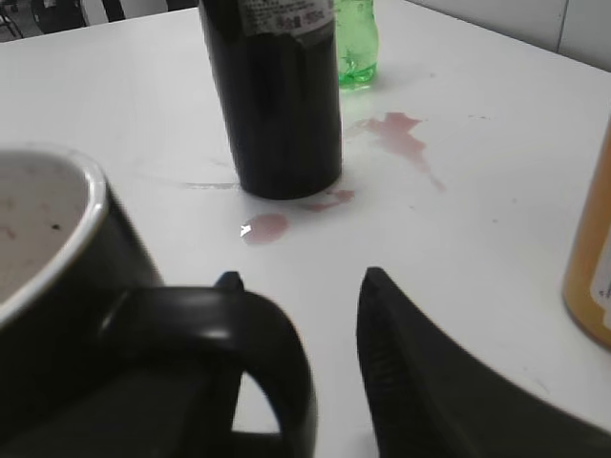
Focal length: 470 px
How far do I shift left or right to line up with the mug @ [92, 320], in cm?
3.4 cm to the left to line up with the mug @ [92, 320].
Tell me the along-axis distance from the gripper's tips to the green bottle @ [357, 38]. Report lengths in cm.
25.1 cm or so.
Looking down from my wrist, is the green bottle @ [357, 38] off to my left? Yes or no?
No
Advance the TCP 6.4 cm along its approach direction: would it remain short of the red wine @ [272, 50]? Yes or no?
Yes
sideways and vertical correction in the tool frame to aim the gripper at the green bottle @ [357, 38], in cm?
The alignment correction needed for the green bottle @ [357, 38] in the gripper's frame is 4.3 cm to the right and 4.7 cm up.
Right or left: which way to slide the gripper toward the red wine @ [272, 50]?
I'd say left.
